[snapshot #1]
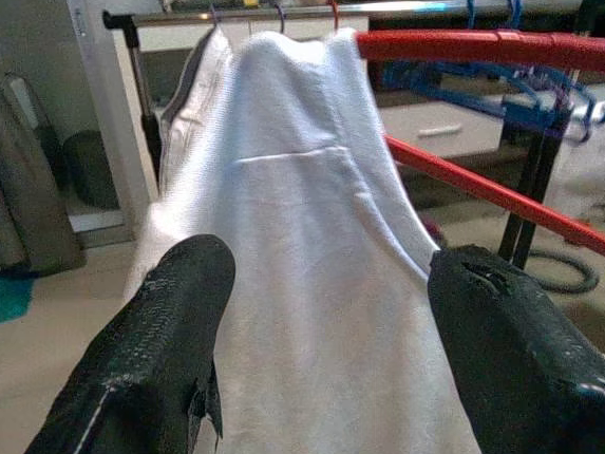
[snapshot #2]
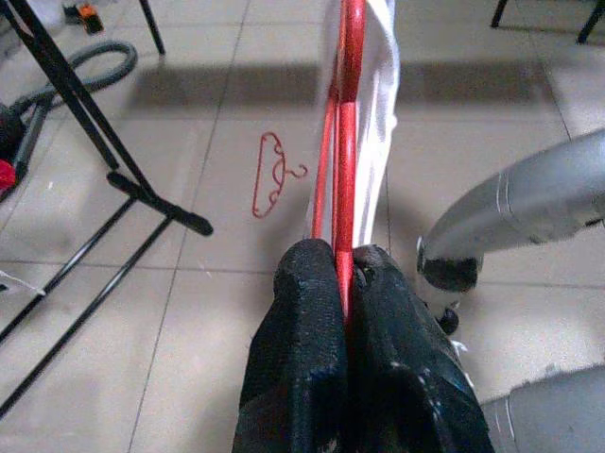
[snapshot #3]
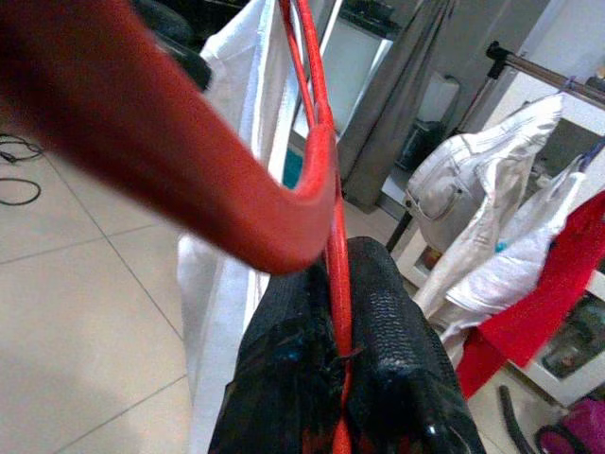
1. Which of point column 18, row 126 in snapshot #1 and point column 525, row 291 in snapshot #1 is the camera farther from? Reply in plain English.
Point column 18, row 126 in snapshot #1 is further away.
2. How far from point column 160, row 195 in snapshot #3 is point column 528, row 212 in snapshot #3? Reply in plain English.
About 0.749 metres, straight-line.
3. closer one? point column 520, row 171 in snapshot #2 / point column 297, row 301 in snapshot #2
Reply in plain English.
Point column 297, row 301 in snapshot #2, I think.
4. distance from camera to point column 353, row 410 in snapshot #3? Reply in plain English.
Looks like 0.060 metres.
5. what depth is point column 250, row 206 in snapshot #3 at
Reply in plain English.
That's 0.063 metres.
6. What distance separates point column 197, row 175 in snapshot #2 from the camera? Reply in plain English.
Around 1.174 metres.
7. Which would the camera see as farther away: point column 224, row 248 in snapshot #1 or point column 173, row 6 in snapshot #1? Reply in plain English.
Looks like point column 173, row 6 in snapshot #1.
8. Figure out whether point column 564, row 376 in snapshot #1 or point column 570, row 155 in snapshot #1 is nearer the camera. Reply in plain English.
Point column 564, row 376 in snapshot #1 is closer to the camera.
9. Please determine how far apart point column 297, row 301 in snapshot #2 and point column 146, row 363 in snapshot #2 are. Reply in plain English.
I'd say 0.958 metres.
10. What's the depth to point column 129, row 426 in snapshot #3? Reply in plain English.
0.853 metres.
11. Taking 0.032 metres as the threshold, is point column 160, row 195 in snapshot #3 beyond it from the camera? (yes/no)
yes
